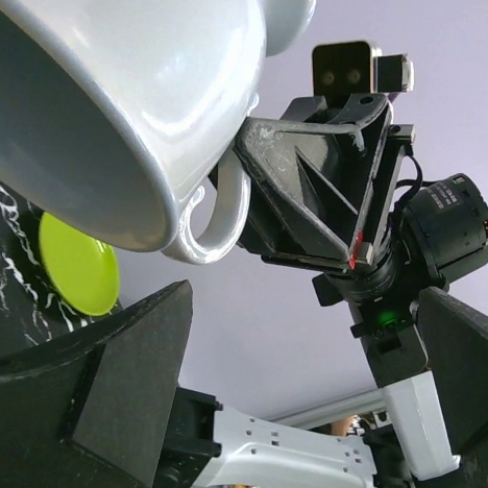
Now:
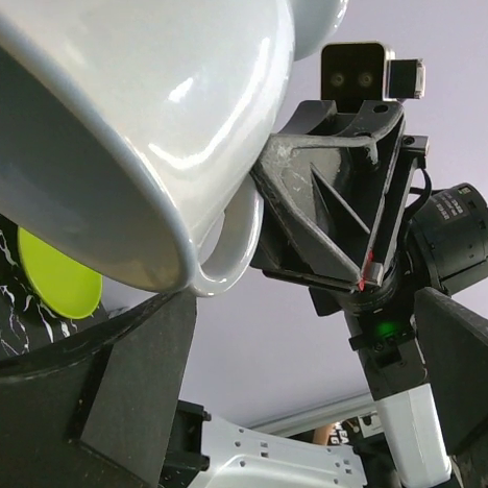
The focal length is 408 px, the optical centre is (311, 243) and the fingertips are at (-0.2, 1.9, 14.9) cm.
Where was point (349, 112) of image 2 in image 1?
[340, 107]
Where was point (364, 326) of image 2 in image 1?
[365, 315]
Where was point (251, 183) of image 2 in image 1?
[236, 161]
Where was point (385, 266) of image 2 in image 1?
[375, 246]
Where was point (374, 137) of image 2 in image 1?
[359, 124]
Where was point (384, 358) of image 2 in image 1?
[384, 344]
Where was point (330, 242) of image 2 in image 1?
[316, 219]
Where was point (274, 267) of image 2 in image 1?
[271, 251]
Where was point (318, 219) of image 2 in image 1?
[306, 200]
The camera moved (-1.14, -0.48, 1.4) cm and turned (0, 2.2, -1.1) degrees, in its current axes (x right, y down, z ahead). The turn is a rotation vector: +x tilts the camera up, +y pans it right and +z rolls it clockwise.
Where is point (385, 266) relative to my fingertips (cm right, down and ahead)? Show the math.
In image 1: (375, 246)
Lens distortion: small
Corrected for the turn = (375, 246) rotated by (0, -2.2, 1.1) degrees = (359, 247)
Disparity in x = 359 - 385 = -26 px
Pixels from centre = 359 - 311 = 48 px
Depth = (focal length · move right - pixels from centre · move ahead) / disparity = (408 · (-1.14) - 48 · 1.4) / (-26) = (-465.12 - 67.2) / (-26) = -532.32 / (-26) = 20.5 cm
Right of the camera = (x - centre x) · depth / focal length = (385 - 311) · 20.5 / 408 = 3.7 cm
Down from the camera = (y - centre y) · depth / focal length = (266 - 243) · 20.5 / 408 = 1.2 cm
Offset = (right, down, depth) - fingertips = (3.7, 1.2, 20.5) - (-0.2, 1.9, 14.9) = (3.9, -0.7, 5.6) cm
Between the fingers? no
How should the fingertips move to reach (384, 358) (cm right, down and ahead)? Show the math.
In image 1: (384, 344)
Lens distortion: small
Corrected for the turn = (384, 344) rotated by (0, -2.2, 1.1) degrees = (366, 345)
Disparity in x = 366 - 384 = -18 px
Pixels from centre = 366 - 311 = 55 px
Depth = (focal length · move right - pixels from centre · move ahead) / disparity = (408 · (-1.14) - 55 · 1.4) / (-18) = (-465.12 - 77) / (-18) = -542.12 / (-18) = 30.1 cm
Right of the camera = (x - centre x) · depth / focal length = (384 - 311) · 30.1 / 408 = 5.4 cm
Down from the camera = (y - centre y) · depth / focal length = (358 - 243) · 30.1 / 408 = 8.5 cm
Offset = (right, down, depth) - fingertips = (5.4, 8.5, 30.1) - (-0.2, 1.9, 14.9) = (5.6, 6.6, 15.2) cm
Between the fingers? no
